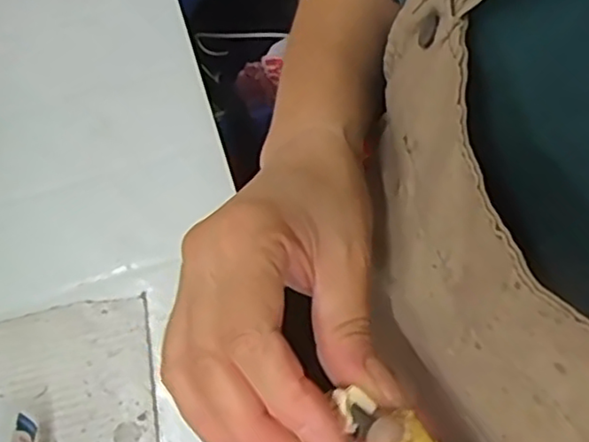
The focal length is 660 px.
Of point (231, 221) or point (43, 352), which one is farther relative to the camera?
point (43, 352)

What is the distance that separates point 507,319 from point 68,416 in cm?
22.3

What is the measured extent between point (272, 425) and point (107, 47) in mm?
306

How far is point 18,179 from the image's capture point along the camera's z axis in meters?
0.393

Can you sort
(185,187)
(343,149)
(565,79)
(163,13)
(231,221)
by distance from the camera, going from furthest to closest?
(163,13)
(185,187)
(343,149)
(231,221)
(565,79)

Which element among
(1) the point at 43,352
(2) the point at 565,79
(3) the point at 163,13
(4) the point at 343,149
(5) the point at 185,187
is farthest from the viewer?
(3) the point at 163,13

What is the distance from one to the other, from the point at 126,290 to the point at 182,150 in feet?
0.290

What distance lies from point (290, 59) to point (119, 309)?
160 millimetres

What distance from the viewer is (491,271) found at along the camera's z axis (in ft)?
0.606

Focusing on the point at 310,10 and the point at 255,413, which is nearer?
the point at 255,413

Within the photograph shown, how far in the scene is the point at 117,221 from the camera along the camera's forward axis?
1.217ft

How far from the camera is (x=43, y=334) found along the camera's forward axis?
1.107ft

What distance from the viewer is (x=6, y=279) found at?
35.6 cm

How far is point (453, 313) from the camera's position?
0.212 metres

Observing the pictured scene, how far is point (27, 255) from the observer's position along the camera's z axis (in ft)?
1.193

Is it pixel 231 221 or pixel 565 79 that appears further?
pixel 231 221

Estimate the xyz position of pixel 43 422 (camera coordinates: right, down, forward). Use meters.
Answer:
(-0.116, 0.093, 0.317)

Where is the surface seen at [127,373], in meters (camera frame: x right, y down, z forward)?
(-0.080, 0.073, 0.325)

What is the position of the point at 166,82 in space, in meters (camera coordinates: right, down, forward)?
(-0.080, -0.087, 0.411)

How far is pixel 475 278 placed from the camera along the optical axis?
197 millimetres

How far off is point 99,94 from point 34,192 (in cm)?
7.5

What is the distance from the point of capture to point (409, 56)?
25.1 cm

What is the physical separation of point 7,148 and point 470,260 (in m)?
0.316
